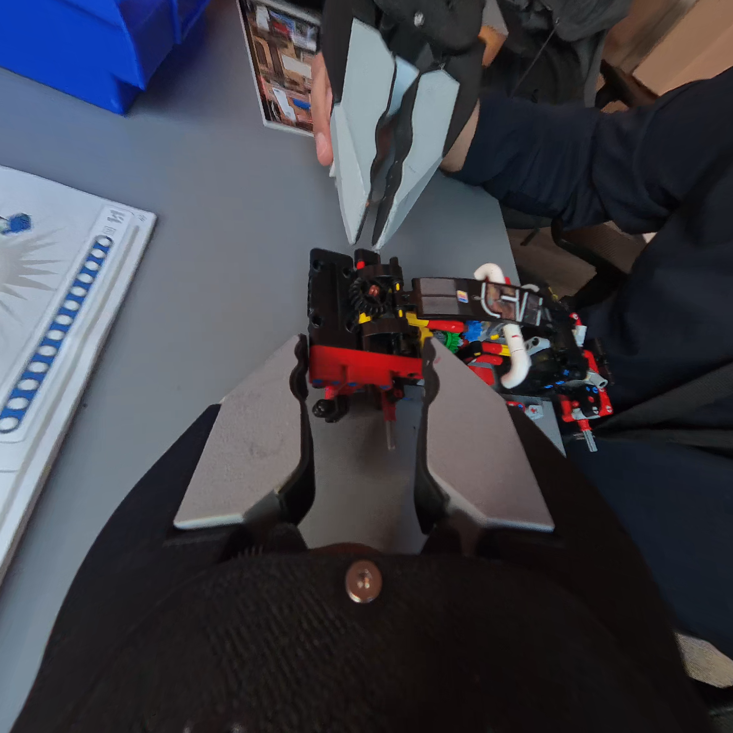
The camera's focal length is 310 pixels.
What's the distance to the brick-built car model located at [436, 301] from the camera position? 15.2 centimetres.
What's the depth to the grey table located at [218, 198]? 20.1 centimetres.
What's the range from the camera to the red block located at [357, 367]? 13.7 centimetres.
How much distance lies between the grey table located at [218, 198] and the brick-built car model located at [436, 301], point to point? 16.0 centimetres.
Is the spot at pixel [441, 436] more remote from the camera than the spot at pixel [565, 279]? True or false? False.
